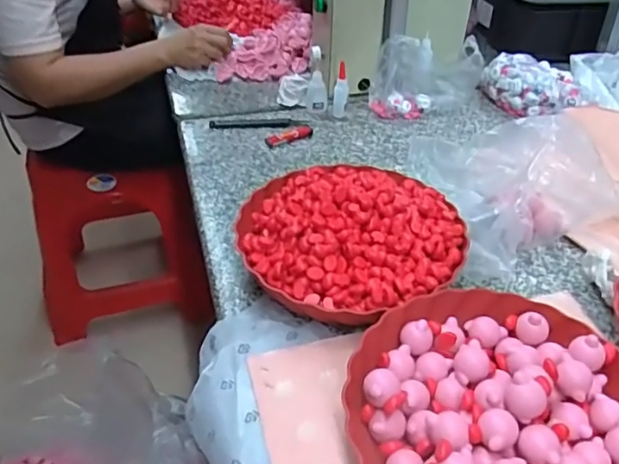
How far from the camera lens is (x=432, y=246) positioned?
1.802 feet

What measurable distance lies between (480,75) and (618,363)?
63.8 cm

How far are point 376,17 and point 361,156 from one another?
24.8 centimetres

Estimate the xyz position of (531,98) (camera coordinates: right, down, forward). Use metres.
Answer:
(0.364, -0.219, 0.884)

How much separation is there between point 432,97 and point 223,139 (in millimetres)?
354

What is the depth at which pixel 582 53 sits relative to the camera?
1041 mm

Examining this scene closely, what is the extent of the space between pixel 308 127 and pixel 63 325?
34.56 inches

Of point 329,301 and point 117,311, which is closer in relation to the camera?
point 329,301

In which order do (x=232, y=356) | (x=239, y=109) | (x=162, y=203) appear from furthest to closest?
(x=162, y=203) > (x=239, y=109) > (x=232, y=356)

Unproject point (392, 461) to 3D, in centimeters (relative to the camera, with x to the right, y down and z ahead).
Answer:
(6.1, 17.0, 40.4)

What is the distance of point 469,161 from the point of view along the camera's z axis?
2.149 ft

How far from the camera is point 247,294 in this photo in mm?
577

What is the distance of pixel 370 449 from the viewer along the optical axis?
418mm

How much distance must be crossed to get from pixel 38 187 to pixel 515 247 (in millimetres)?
1063

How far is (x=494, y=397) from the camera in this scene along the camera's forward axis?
414 millimetres

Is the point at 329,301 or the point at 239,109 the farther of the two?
the point at 239,109

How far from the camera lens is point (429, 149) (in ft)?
2.27

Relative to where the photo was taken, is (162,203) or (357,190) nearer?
(357,190)

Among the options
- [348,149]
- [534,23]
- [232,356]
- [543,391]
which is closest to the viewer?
[543,391]

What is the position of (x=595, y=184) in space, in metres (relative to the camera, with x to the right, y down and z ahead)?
(0.320, -0.054, 0.600)

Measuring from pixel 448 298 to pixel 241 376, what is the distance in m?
0.20

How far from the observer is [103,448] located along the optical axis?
0.98m

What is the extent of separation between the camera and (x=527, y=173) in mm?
581
